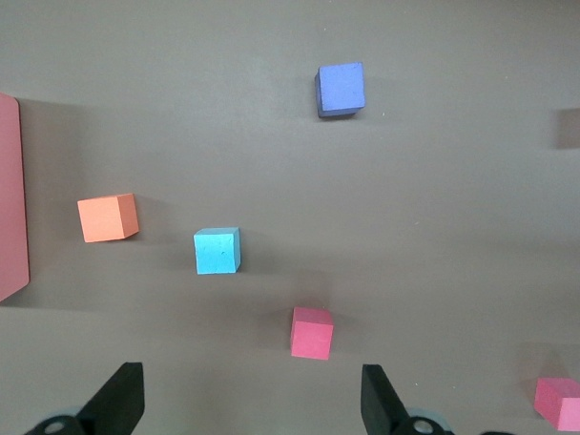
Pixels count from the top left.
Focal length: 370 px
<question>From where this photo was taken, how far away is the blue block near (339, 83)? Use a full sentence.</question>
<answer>The blue block near (339, 83) lies at roughly 19.7 inches from the camera.</answer>
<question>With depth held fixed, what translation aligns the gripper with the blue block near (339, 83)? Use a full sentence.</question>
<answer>To center the blue block near (339, 83) on the tool axis, the gripper moves 3.7 inches right and 9.3 inches up.</answer>
